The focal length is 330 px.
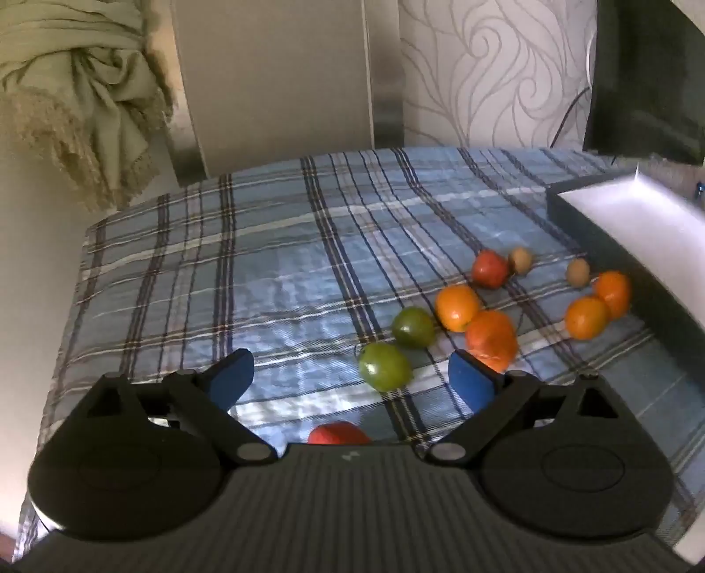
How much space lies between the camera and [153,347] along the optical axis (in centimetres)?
21.6

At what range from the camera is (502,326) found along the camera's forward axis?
0.622ft

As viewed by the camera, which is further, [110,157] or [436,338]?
[110,157]

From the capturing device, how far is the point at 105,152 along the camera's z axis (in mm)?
315

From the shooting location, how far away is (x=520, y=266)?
0.26 metres

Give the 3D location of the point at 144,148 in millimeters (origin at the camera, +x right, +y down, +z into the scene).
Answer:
(-293, -182, 375)

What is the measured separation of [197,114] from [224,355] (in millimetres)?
404

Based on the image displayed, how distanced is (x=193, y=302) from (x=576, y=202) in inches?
17.83

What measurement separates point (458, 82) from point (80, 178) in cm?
64.8

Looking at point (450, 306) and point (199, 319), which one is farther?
point (199, 319)

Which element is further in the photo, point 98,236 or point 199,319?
point 98,236

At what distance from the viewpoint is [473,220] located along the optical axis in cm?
33.5

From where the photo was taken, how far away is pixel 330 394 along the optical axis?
189 mm

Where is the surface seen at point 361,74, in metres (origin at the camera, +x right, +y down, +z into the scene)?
(0.014, -0.317, 0.447)

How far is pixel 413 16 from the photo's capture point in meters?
0.43

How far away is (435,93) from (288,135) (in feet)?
0.94

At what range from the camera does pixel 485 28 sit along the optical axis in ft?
1.50
